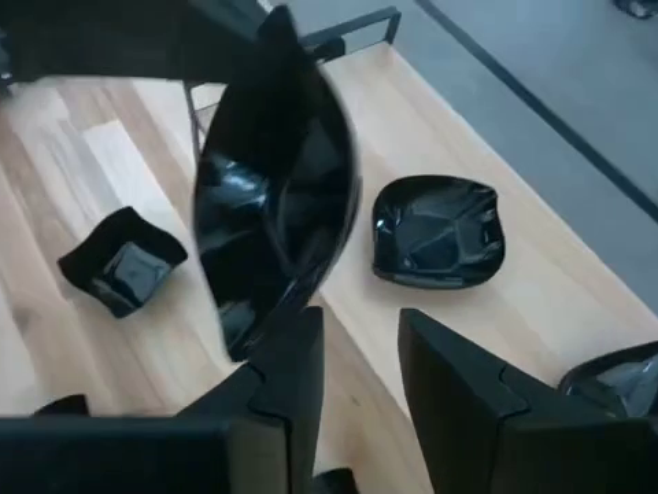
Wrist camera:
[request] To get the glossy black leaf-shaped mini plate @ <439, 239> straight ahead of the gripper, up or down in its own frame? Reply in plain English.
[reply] It's down in the gripper's frame.
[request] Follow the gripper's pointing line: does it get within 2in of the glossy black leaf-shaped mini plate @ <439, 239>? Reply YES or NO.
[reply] NO
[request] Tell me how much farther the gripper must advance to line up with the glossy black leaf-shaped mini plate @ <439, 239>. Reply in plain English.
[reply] 6.9in ahead.
